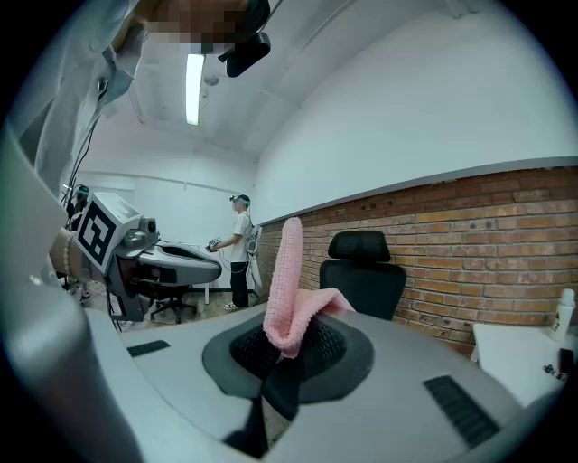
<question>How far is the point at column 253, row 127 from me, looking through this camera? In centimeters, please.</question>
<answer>234 centimeters</answer>
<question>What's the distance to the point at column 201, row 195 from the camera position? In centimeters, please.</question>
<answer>253 centimeters</answer>
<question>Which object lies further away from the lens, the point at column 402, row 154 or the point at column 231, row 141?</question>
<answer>the point at column 231, row 141</answer>
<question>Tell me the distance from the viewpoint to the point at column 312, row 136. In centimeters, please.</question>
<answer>134 centimeters</answer>
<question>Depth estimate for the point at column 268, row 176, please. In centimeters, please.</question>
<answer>238 centimeters</answer>
